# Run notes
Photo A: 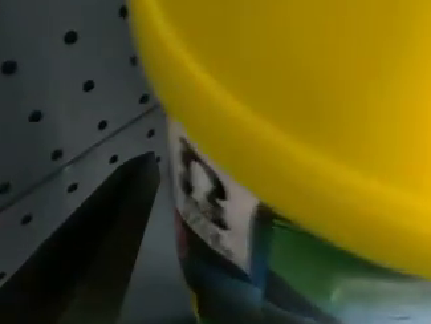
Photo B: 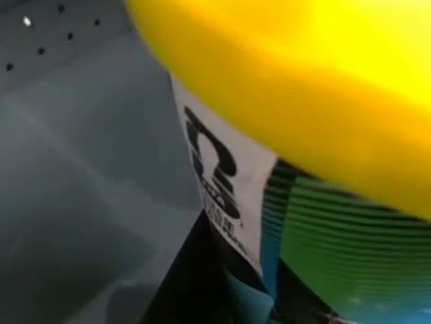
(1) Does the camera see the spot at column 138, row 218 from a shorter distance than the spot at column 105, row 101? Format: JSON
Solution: {"result": true}
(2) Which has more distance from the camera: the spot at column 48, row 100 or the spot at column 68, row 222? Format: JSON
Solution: {"result": "spot at column 48, row 100"}
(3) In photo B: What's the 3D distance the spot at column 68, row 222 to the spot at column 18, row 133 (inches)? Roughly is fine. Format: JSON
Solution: {"result_in": 3}
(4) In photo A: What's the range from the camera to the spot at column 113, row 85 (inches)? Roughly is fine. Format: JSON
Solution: {"result_in": 8}
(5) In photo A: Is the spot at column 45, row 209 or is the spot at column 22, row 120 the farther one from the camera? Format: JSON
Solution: {"result": "spot at column 45, row 209"}
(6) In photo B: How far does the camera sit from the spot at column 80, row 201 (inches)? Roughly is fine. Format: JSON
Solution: {"result_in": 11}
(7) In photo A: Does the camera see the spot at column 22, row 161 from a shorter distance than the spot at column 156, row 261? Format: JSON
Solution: {"result": true}
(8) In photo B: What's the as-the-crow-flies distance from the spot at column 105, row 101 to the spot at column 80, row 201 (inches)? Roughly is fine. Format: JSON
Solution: {"result_in": 3}
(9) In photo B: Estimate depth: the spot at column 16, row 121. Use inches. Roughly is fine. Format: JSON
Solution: {"result_in": 12}
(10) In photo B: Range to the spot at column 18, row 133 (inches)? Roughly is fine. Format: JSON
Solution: {"result_in": 12}
